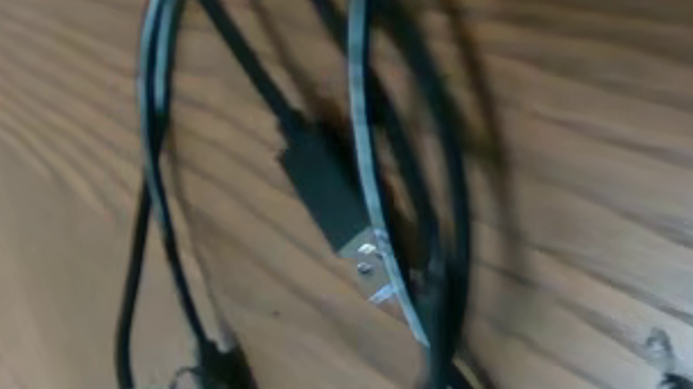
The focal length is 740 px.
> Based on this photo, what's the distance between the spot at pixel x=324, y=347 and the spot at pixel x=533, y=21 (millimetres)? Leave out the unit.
110
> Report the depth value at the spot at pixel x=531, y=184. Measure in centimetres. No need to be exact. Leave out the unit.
13
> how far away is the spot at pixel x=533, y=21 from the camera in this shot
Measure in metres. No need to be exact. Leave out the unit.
0.12
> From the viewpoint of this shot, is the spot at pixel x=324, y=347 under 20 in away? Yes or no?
yes
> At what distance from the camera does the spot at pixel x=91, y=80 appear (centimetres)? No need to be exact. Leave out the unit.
27
